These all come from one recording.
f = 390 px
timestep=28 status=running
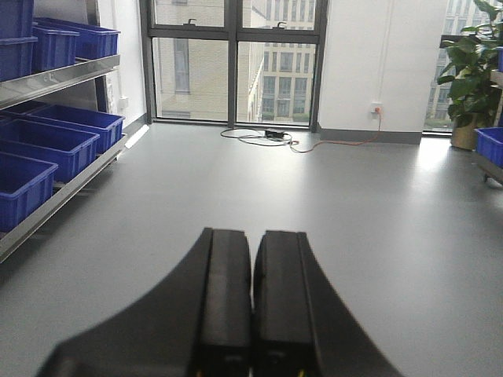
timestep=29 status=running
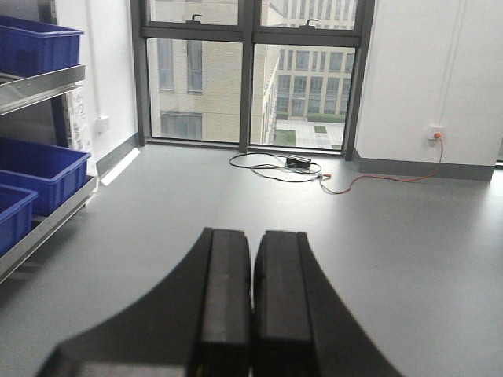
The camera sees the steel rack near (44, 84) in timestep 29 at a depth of one hundred fifty centimetres.
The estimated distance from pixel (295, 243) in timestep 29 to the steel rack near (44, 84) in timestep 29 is one hundred sixty-four centimetres.
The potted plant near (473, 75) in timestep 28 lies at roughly three hundred twenty-two centimetres from the camera.
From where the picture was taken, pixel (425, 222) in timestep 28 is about two hundred eleven centimetres away.
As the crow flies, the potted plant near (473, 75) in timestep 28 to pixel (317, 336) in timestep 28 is three hundred seventy-three centimetres.
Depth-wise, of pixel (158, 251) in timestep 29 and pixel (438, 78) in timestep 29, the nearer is pixel (158, 251) in timestep 29.
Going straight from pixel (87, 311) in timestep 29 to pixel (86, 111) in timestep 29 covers one hundred twenty-eight centimetres.
